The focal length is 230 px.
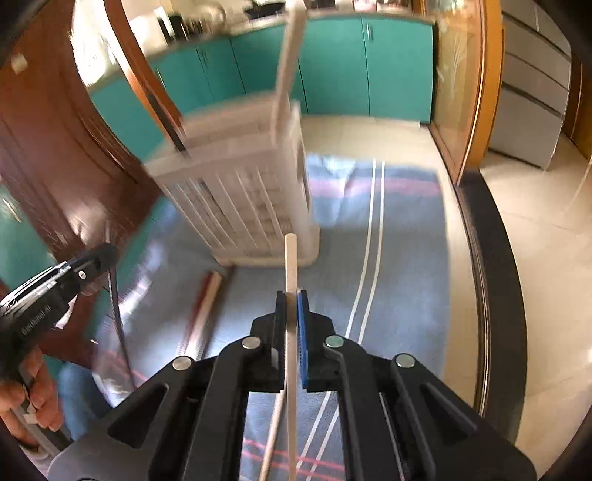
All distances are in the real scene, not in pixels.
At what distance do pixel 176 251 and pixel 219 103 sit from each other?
1.223 m

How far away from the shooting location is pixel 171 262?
0.301 meters

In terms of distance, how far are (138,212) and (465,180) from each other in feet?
4.210

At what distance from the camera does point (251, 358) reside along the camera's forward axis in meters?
0.073

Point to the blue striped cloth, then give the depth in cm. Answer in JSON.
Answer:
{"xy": [399, 259], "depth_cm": 23.3}

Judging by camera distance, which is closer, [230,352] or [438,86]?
[230,352]

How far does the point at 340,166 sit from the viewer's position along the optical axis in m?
0.342

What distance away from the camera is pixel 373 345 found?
0.190m

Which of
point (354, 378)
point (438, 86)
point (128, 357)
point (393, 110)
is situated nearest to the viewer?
point (354, 378)

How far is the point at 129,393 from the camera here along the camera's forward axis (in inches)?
7.35

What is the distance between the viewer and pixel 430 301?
7.59 inches

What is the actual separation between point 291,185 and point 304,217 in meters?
0.044

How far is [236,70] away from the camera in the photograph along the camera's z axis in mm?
1201

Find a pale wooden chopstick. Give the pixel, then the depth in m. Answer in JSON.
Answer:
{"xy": [291, 259], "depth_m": 0.137}

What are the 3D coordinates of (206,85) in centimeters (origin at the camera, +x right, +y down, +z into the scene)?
(-48.9, -87.6, 100.1)

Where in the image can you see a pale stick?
(288,63)

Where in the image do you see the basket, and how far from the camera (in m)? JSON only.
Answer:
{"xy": [251, 207], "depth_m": 0.207}

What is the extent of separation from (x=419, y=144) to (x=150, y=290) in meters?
1.427

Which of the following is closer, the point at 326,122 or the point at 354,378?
the point at 354,378

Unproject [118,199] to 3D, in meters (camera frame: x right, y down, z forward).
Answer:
(-0.243, -0.058, 0.246)

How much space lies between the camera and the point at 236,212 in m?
0.216
